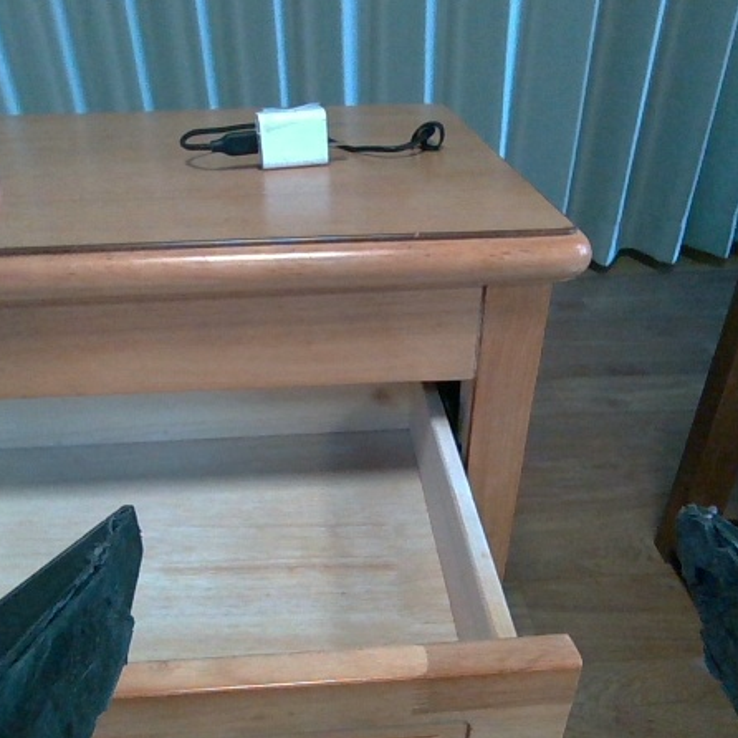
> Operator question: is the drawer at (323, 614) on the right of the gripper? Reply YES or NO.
NO
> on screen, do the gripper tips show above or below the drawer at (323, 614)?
above
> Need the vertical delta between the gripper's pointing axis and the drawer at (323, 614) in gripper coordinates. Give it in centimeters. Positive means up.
-23.9
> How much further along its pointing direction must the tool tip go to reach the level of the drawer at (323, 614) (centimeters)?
18.3
